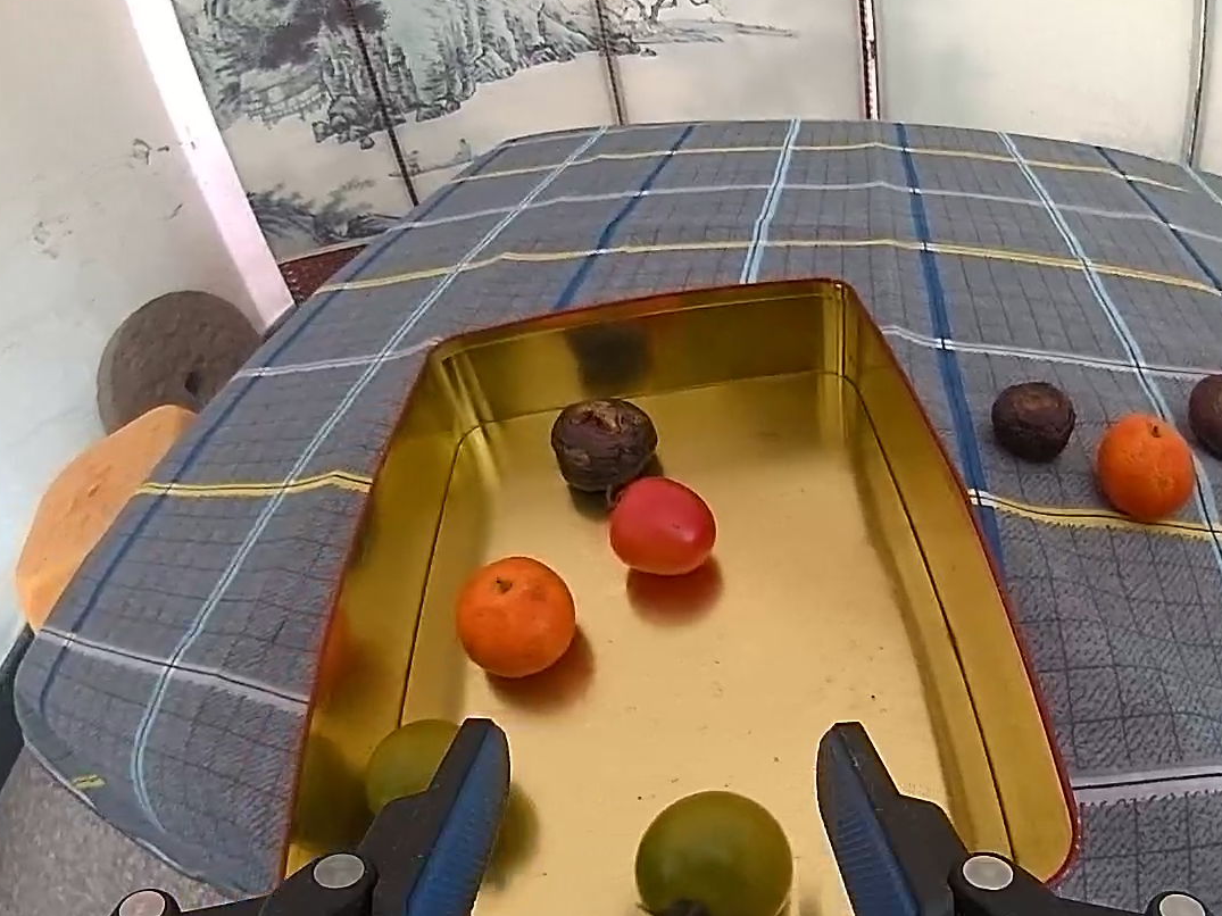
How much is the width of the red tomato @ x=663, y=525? 1.3 in
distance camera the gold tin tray 8.0 in
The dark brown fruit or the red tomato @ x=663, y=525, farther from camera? The dark brown fruit
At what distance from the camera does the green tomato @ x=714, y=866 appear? 5.5 in
